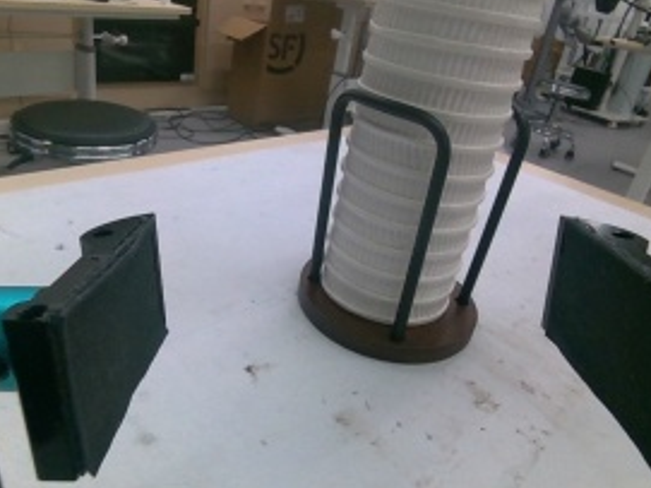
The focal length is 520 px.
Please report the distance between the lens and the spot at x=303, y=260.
Roughly 35.4 cm.

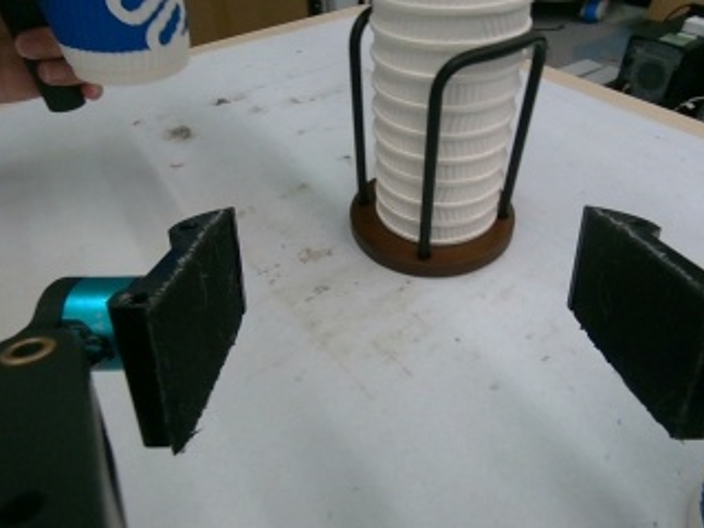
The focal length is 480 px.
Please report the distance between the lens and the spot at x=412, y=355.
Roughly 24.3 cm.

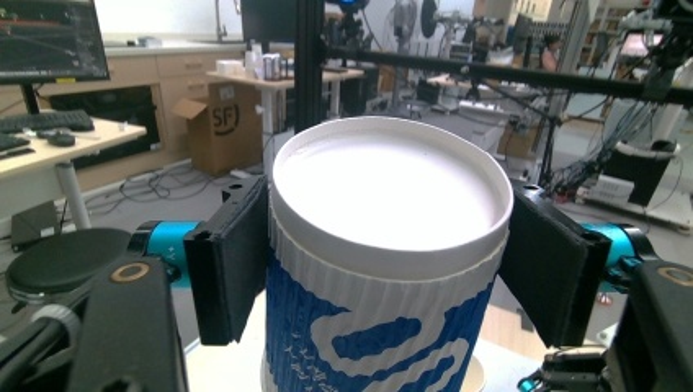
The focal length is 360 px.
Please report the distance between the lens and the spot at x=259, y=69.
Roughly 211.0 cm.

